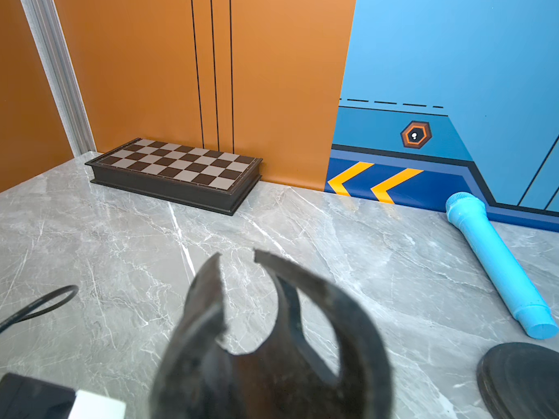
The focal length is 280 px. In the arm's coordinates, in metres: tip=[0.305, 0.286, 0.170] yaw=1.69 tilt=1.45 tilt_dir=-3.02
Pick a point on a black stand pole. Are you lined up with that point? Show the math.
Black stand pole: at (557, 406)
Where the gripper would land if it went straight down: below the image
Gap right in the image ≈ 0.243 m
Gap up in the image ≈ 0.060 m
Image right, in the arm's axes = (cos(yaw), sin(yaw)) = (cos(1.69), sin(1.69)) = (-0.119, 0.993)
Image up, in the arm's axes = (-sin(yaw), cos(yaw)) = (-0.993, -0.119)
Move = gap right · image right + gap up · image up = 0.243 · (-0.119, 0.993) + 0.060 · (-0.993, -0.119) = (-0.088, 0.234) m
Target = tip + move = (0.305, 0.286) + (-0.088, 0.234) = (0.217, 0.520) m
Distance to move = √((-0.088)² + 0.234²) = 0.250 m
Lined up (within 0.02 m)? 0.250 ≥ 0.02, so no
